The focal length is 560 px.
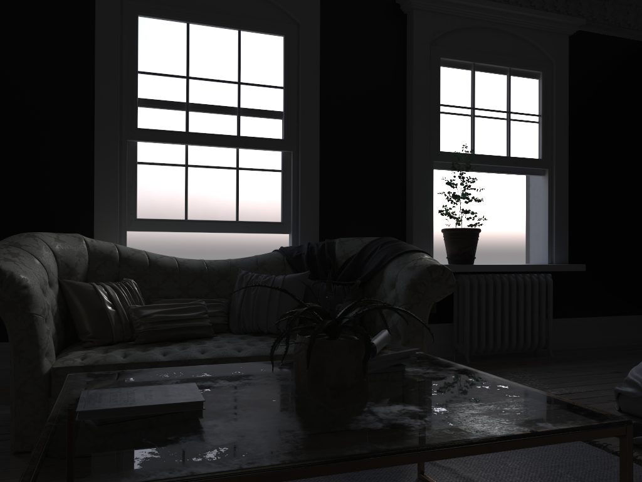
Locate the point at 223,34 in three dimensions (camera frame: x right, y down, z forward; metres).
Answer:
(-0.82, -1.83, 4.68)

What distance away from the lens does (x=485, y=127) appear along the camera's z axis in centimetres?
556

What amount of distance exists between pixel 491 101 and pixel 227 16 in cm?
271

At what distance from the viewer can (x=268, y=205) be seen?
16.0 ft

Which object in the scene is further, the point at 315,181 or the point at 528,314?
the point at 528,314

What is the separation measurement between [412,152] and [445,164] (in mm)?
414

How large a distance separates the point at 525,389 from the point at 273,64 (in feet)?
12.6

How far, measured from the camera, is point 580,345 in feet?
19.7

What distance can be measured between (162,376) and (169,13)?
3.55 meters

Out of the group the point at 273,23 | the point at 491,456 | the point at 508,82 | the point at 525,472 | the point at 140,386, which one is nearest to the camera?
the point at 140,386

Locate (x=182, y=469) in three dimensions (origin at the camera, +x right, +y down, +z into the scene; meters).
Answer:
(-0.28, 0.43, 1.11)

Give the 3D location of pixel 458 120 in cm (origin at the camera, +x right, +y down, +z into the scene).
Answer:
(135, -129, 545)

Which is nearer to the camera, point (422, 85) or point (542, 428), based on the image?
point (542, 428)

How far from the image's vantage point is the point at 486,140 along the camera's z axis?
18.2 ft

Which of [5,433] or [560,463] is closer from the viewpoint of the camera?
[560,463]

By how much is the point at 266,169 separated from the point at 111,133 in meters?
1.29

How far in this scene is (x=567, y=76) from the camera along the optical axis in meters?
5.83

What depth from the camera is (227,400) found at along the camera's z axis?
64.6 inches

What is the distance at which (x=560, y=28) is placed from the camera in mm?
5746

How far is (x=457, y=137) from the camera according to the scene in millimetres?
5449

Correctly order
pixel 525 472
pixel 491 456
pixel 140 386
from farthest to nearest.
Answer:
pixel 491 456
pixel 525 472
pixel 140 386

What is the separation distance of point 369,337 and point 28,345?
6.65ft

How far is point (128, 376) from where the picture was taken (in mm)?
1946
